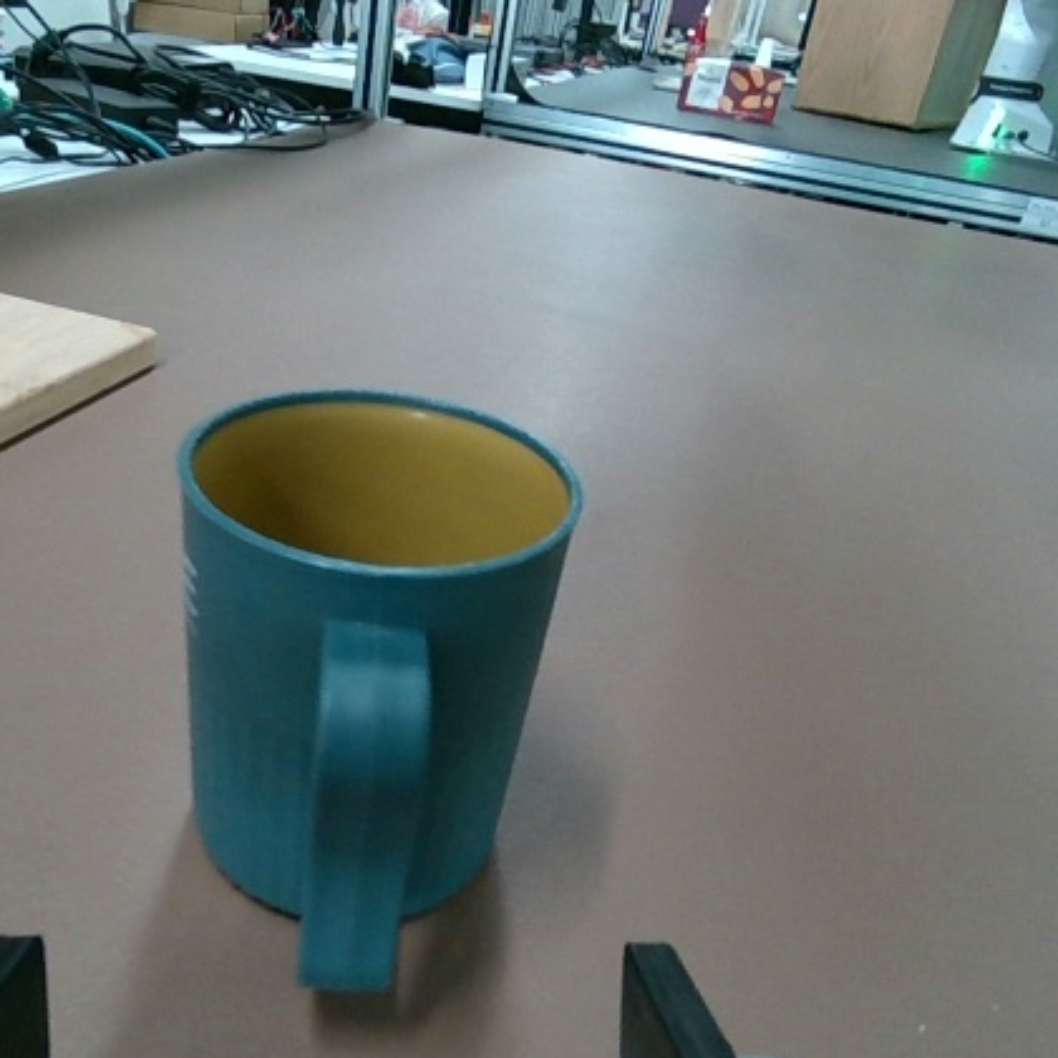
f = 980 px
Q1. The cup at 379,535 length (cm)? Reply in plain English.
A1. The length of the cup at 379,535 is about 12.8 centimeters.

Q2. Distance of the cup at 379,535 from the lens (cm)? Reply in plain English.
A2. Seen from the camera, the cup at 379,535 lies at a depth of 23.8 centimeters.

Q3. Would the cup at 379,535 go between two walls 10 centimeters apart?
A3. Yes

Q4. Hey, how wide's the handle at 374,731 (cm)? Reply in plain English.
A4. A gripper closing on the handle at 374,731 needs an opening of about 1.7 centimeters.

